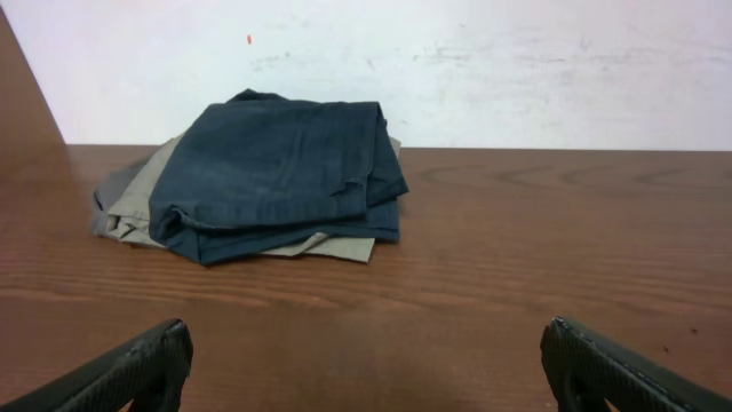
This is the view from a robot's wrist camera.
Could you estimate how far the dark garment at pixel x=283, y=171 is from the fingertips of the gripper, in centimeters?
=> Looks like 31.9 centimeters.
